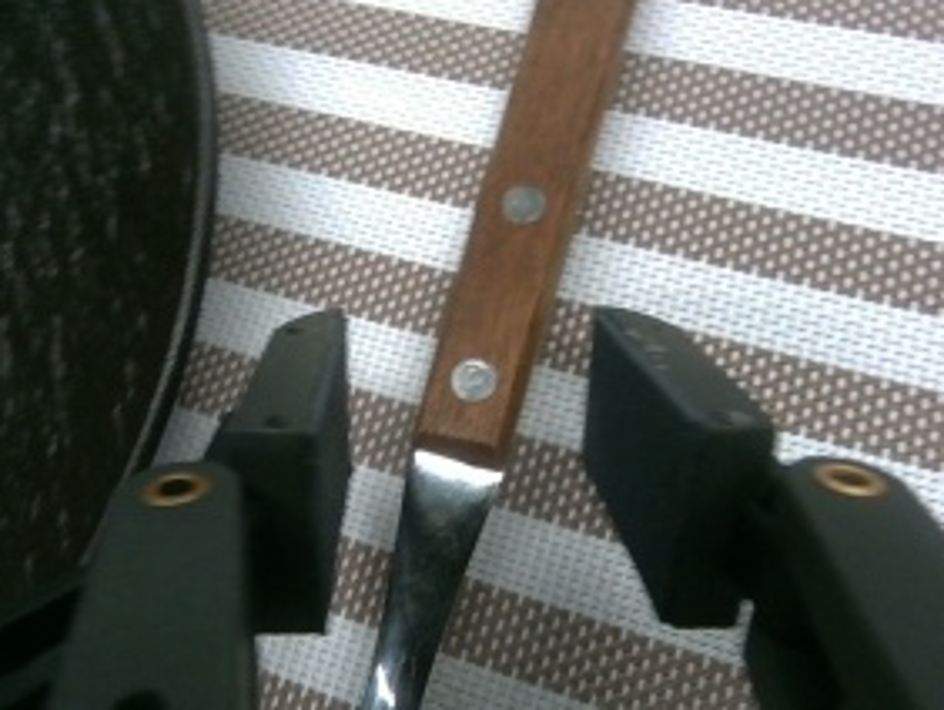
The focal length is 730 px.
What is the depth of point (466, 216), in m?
0.120
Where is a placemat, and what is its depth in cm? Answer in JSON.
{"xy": [858, 199], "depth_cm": 11.0}
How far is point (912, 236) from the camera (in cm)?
10.8
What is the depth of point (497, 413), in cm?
9.6
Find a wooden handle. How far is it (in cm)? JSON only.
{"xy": [503, 286], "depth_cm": 10.1}
